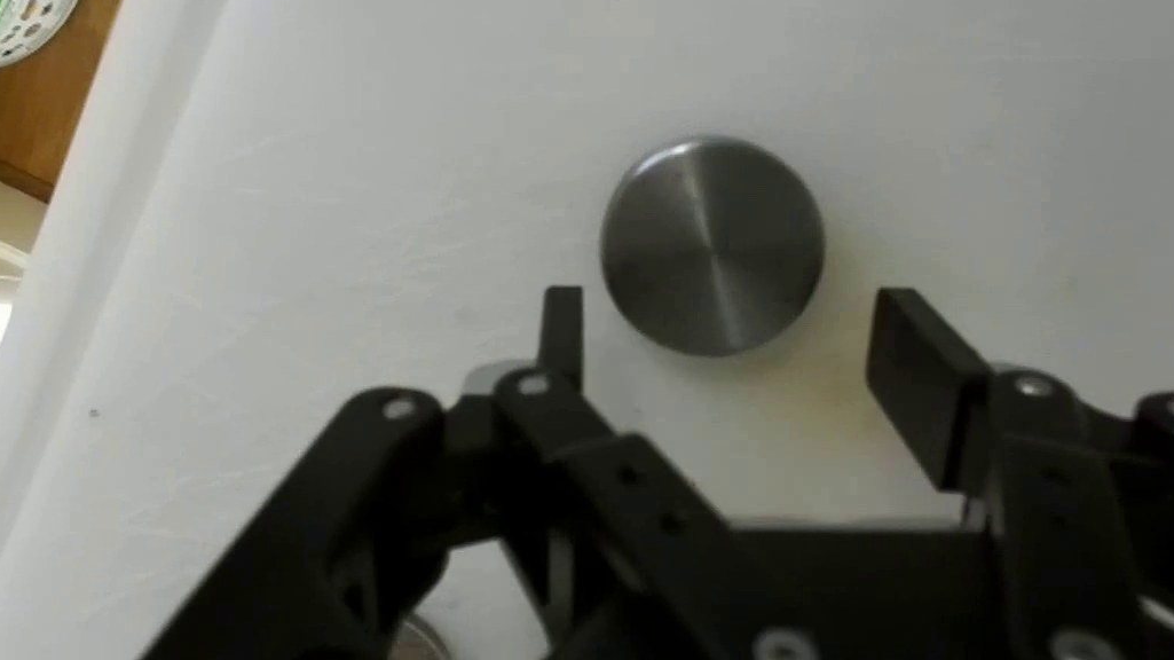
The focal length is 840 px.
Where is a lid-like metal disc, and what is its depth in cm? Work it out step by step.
Location: (714, 248)
Edges: (600, 246), (825, 246)
Size in the image = 825 - 600 = 225 px
Real size ≈ 4.4 cm
Distance = focal length * real size / size in the image = 840 * 4.4 / 225 = 16.4 cm
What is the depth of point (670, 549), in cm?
8.3
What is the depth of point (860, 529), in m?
0.096
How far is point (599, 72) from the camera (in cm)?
17.4
